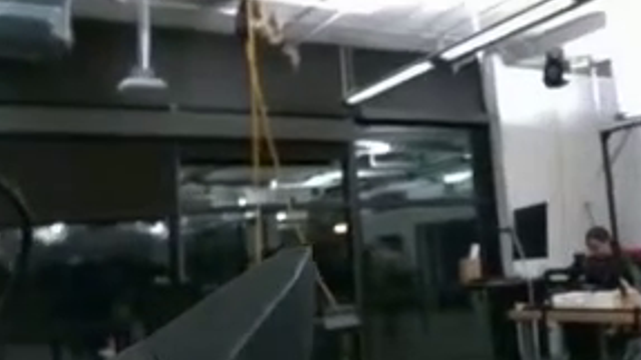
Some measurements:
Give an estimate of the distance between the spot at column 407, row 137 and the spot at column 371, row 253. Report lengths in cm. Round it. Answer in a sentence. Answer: The distance of the spot at column 407, row 137 from the spot at column 371, row 253 is about 91 centimetres.
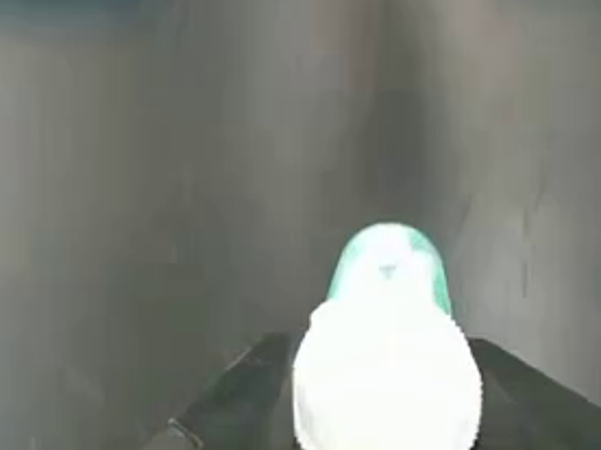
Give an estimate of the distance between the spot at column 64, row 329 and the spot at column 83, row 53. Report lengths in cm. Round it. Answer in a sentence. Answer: The distance of the spot at column 64, row 329 from the spot at column 83, row 53 is about 13 centimetres.
